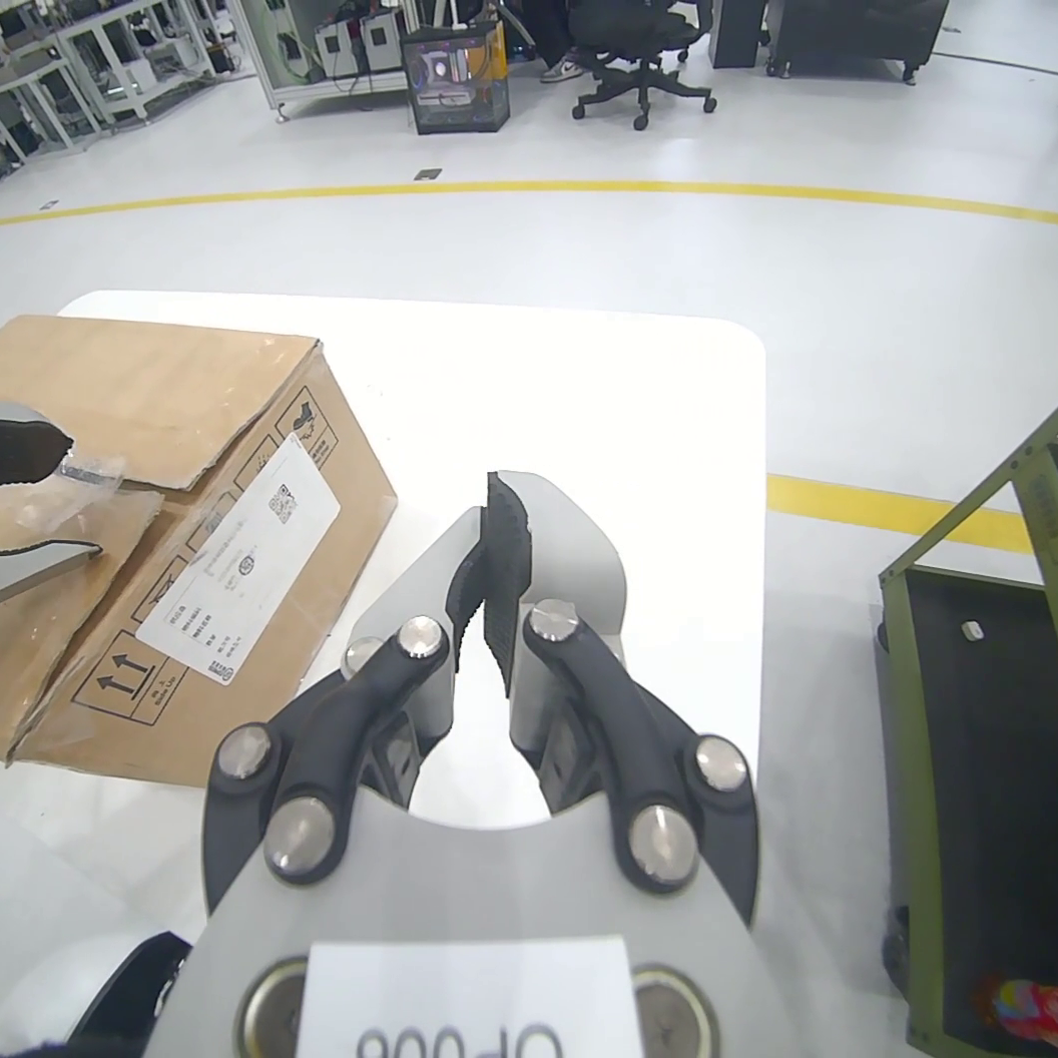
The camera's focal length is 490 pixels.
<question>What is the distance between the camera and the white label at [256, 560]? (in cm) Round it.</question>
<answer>Around 27 cm</answer>
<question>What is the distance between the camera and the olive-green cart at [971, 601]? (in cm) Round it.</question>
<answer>Around 73 cm</answer>
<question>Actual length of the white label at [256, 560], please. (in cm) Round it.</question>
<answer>Around 13 cm</answer>
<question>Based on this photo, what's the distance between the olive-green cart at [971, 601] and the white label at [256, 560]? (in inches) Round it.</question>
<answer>Around 40 in</answer>
